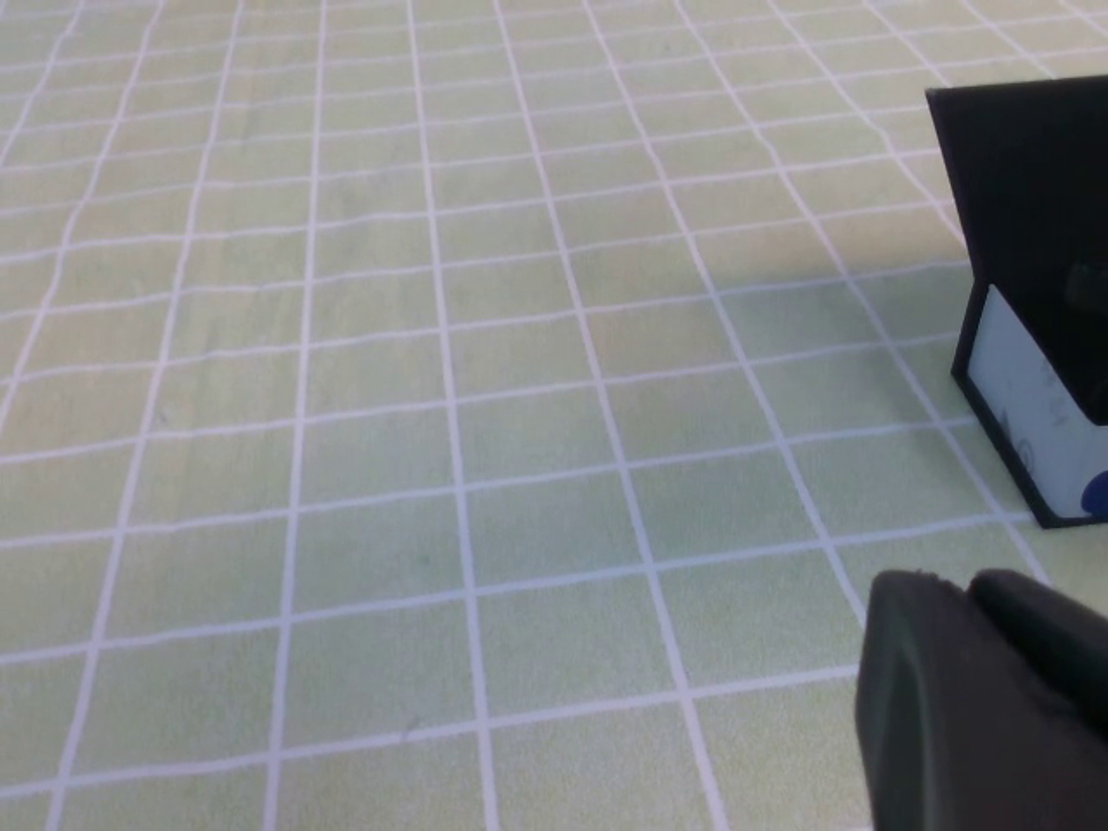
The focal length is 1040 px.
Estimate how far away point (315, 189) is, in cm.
44.4
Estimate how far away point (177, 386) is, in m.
0.352
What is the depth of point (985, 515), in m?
0.284
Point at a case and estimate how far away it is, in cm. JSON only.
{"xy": [1036, 225], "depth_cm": 28.4}
